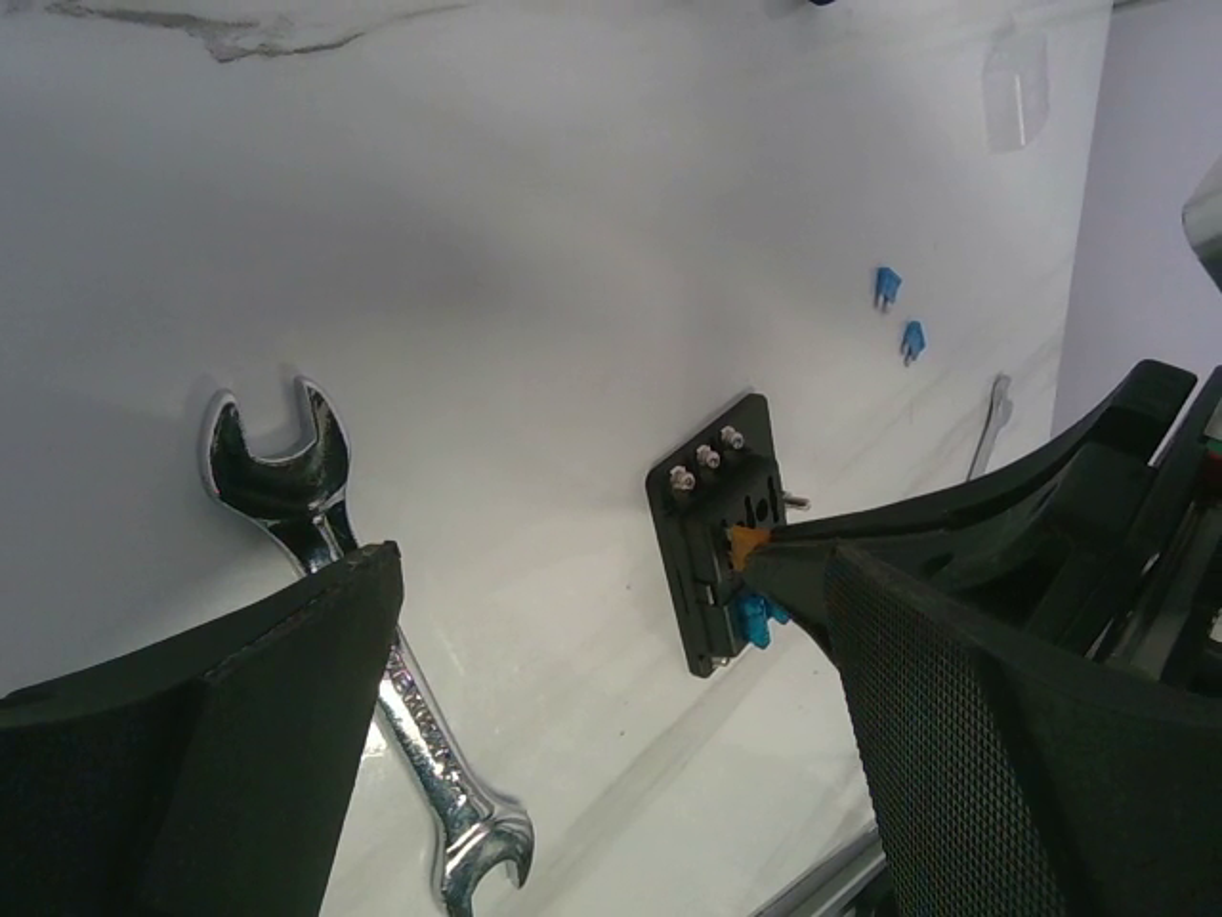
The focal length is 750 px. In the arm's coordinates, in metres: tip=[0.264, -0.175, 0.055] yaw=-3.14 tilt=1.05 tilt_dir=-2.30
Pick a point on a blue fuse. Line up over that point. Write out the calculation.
Blue fuse: at (888, 281)
Going straight down, the gripper lands at: (432, 513)
Offset right in the picture ~ 0.264 m
Offset up in the picture ~ 0.067 m
Picture right, in the arm's axes = (cos(yaw), sin(yaw)) = (cos(-3.14), sin(-3.14)) = (-1.000, -0.002)
Picture up, in the arm's axes = (-sin(yaw), cos(yaw)) = (0.002, -1.000)
Move = offset right * picture right + offset up * picture up = 0.264 * (-1.000, -0.002) + 0.067 * (0.002, -1.000) = (-0.264, -0.068) m
New position = tip + move = (0.264, -0.175) + (-0.264, -0.068) = (0.000, -0.243) m
Distance to move = sqrt((-0.264)**2 + (-0.068)**2) = 0.273 m
Lined up to begin with (within 0.02 m)? 0.273 >= 0.02, so no
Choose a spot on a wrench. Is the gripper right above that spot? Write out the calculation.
Wrench: at (294, 495)
Going straight down, the gripper lands at: (432, 513)
Offset right in the picture ~ -0.035 m
Offset up in the picture ~ 0.011 m
Picture right, in the arm's axes = (cos(yaw), sin(yaw)) = (cos(-3.14), sin(-3.14)) = (-1.000, -0.002)
Picture up, in the arm's axes = (-sin(yaw), cos(yaw)) = (0.002, -1.000)
Move = offset right * picture right + offset up * picture up = -0.035 * (-1.000, -0.002) + 0.011 * (0.002, -1.000) = (0.035, -0.011) m
New position = tip + move = (0.264, -0.175) + (0.035, -0.011) = (0.299, -0.186) m
Distance to move = sqrt(0.035**2 + (-0.011)**2) = 0.037 m
Lined up (within 0.02 m)? 0.037 >= 0.02, so no
